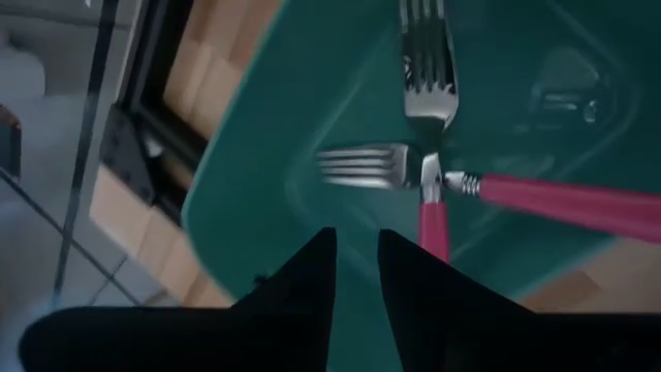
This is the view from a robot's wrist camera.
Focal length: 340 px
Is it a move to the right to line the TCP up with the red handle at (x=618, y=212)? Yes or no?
yes
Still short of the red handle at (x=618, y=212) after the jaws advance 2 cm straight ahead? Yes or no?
no
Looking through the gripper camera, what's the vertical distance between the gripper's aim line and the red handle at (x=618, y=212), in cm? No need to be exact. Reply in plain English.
That's 1 cm up, gripper frame.
